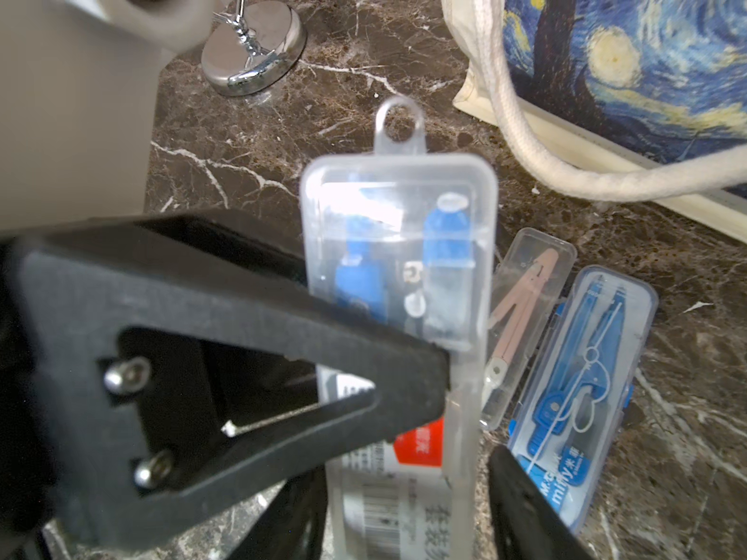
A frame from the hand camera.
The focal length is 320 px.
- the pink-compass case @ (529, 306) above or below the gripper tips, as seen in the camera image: above
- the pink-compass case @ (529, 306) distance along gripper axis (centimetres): 13.8
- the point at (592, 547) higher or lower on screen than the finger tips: lower
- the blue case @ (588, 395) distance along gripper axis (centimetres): 8.7
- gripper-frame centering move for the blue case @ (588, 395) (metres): 0.113 right, 0.059 down
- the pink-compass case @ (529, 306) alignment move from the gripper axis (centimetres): 8.8 right, 2.9 down
